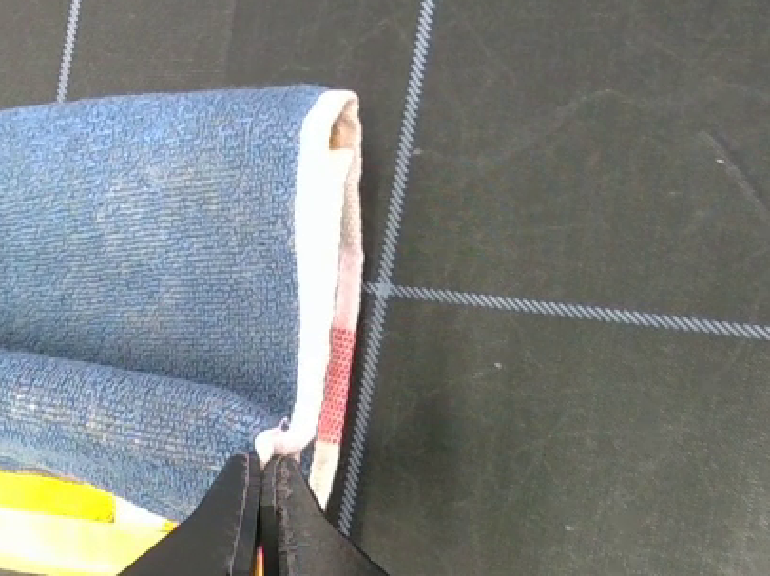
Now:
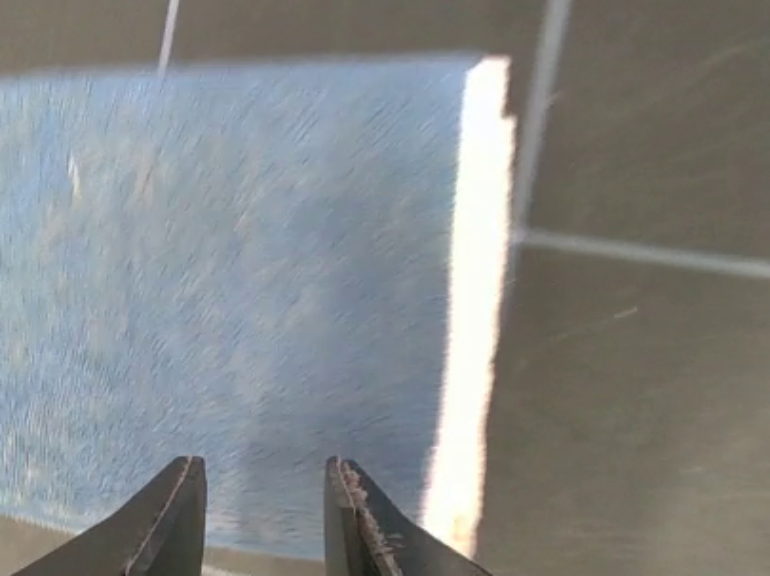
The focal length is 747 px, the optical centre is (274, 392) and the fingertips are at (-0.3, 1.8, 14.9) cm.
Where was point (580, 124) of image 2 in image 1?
[441, 179]
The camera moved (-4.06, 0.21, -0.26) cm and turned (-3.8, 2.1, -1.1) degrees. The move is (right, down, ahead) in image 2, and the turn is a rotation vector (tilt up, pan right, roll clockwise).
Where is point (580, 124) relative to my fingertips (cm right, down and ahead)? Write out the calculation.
Same point in image 1: (441, 179)
Lens distortion: small
Without the rotation = (441, 179) rotated by (3.8, -2.1, 1.1) degrees = (420, 129)
Shift in x = 420 - 580 = -160 px
Pixels from centre = 420 - 274 = 146 px
Depth = (focal length * move right - pixels from centre * move ahead) / shift = (747 * (-4.06) - 146 * (-0.26)) / (-160) = (-3032.82 - (-37.96)) / (-160) = -2994.86 / (-160) = 18.7 cm
Right of the camera = (x - centre x) * depth / focal length = (580 - 274) * 18.7 / 747 = 7.7 cm
Down from the camera = (y - centre y) * depth / focal length = (124 - 392) * 18.7 / 747 = -6.7 cm
Offset = (right, down, depth) - fingertips = (7.7, -6.7, 18.7) - (-0.3, 1.8, 14.9) = (8.0, -8.5, 3.8) cm
If I closed now, would that point be between the fingertips? no
